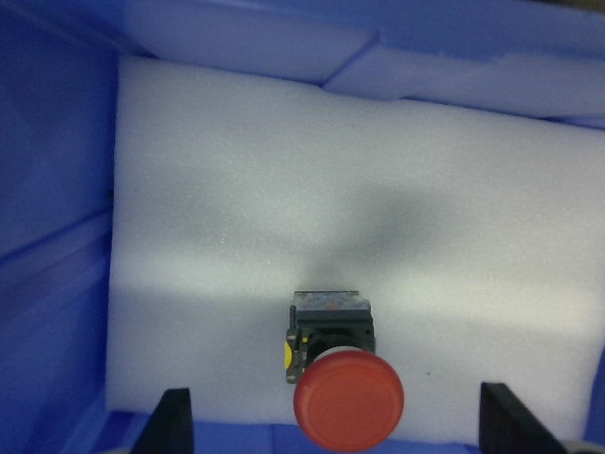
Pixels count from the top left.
Say how far the spot at pixel (28, 6) is from the red button at (345, 393). [meters] Roughly is fine. About 0.15 m.
Can you tell if the spot at pixel (236, 70) is closer to the camera than the red button at (345, 393)? (yes/no) No.
Of the two, the spot at pixel (81, 57) and the spot at pixel (555, 241), which one is farther back? The spot at pixel (555, 241).
Is the gap between the camera and the spot at pixel (28, 6) smaller than 0.1 m? (yes/no) No.
camera to the spot at pixel (295, 207) distance pls
[meters] Roughly is fine. About 0.22 m.
What distance separates the spot at pixel (326, 283) from the camera, in meters? Roughly is fine. About 0.23 m.
